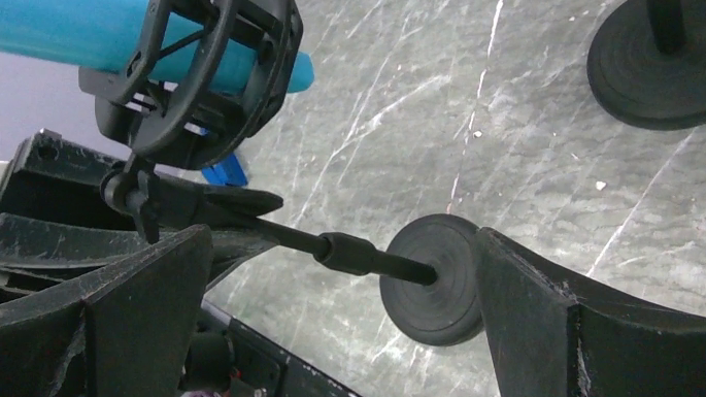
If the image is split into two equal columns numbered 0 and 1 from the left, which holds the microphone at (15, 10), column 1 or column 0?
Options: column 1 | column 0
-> column 0
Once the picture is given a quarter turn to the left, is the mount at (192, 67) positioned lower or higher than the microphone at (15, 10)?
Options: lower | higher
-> higher
